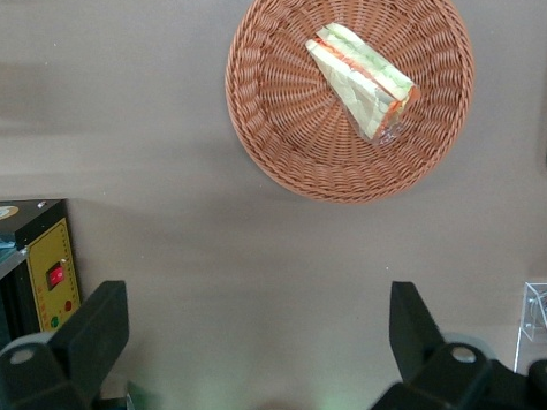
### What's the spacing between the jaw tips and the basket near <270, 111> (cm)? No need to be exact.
42cm

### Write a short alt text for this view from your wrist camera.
Robot gripper above a grey surface with a wrapped sandwich in a round wicker basket.

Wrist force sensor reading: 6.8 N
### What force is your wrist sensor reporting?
6.8 N

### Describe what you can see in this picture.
A round brown wicker basket holding a wrapped sandwich sits on a grey surface, with a black and yellow device with a red switch at the left, a clear plastic object at the right edge, and two black gripper fingers at the bottom.

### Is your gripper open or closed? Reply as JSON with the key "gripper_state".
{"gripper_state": "open"}

